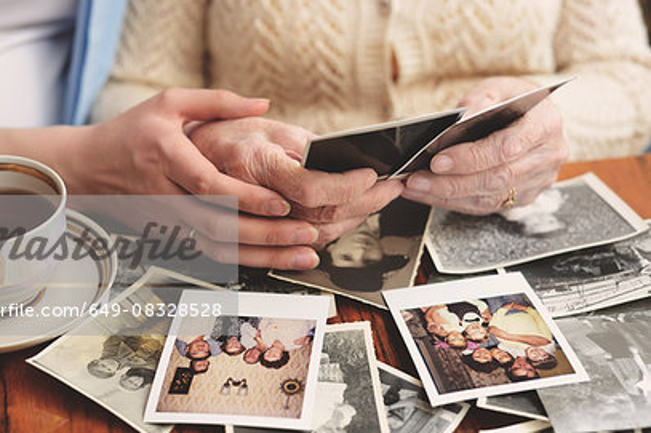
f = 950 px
the old photograph at (531, 227) camera range: 56.2 cm
the old photograph at (531, 227) length estimate: 12.0 cm
